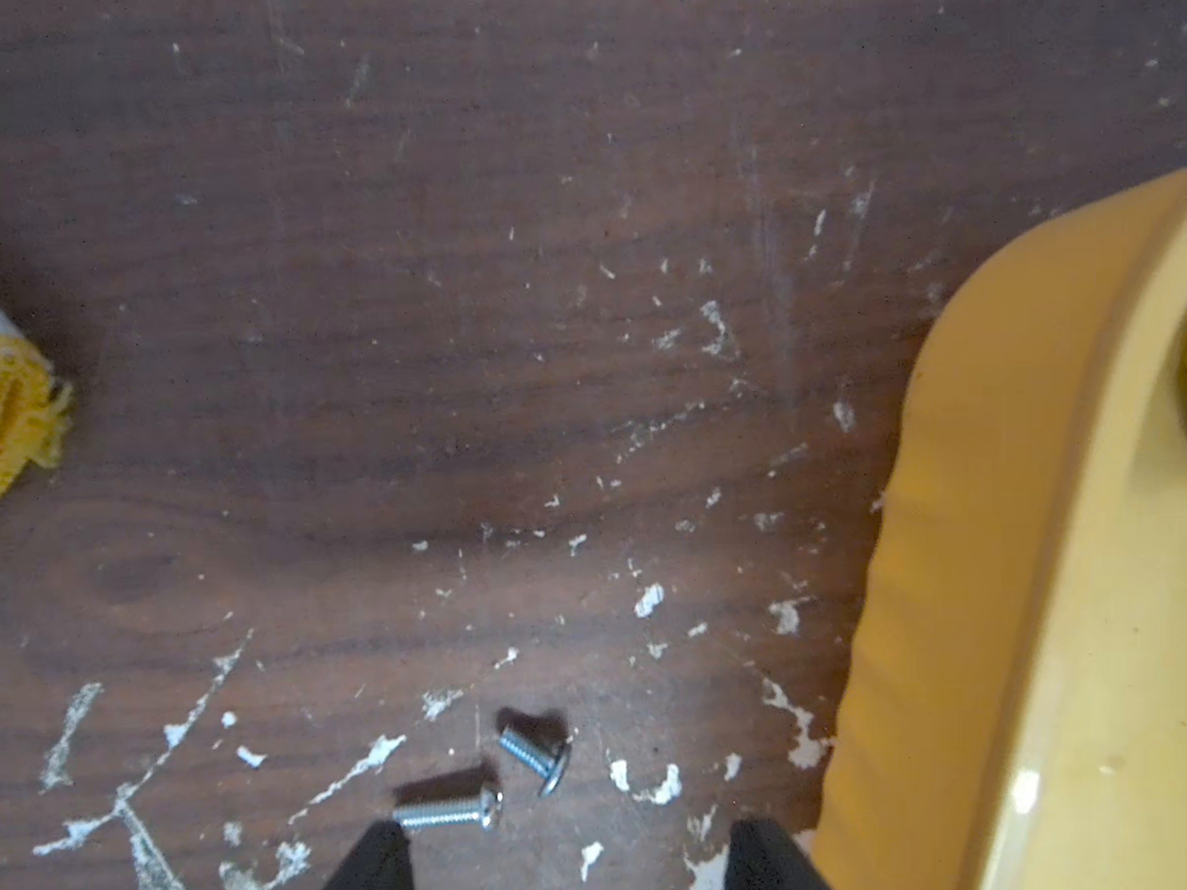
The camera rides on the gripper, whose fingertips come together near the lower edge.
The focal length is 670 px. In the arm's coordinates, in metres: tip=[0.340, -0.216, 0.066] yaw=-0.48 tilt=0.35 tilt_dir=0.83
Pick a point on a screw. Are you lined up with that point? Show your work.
Screw: pixel (545, 760)
Going straight down, the gripper lands at: (540, 684)
Gap right in the picture ≈ 0.001 m
Gap up in the picture ≈ -0.014 m
Picture right, in the arm's axes = (cos(yaw), sin(yaw)) = (cos(-0.48), sin(-0.48)) = (0.887, -0.462)
Picture up, in the arm's axes = (-sin(yaw), cos(yaw)) = (0.462, 0.887)
Move = gap right × picture right + gap up × picture up = 0.001 × (0.887, -0.462) + (-0.014) × (0.462, 0.887) = (-0.006, -0.013) m
Goal = tip + move = (0.340, -0.216) + (-0.006, -0.013) = (0.334, -0.229) m
Distance to move = √((-0.006)² + (-0.013)²) = 0.014 m
Lined up (within 0.02 m)? 0.014 < 0.02, so yes
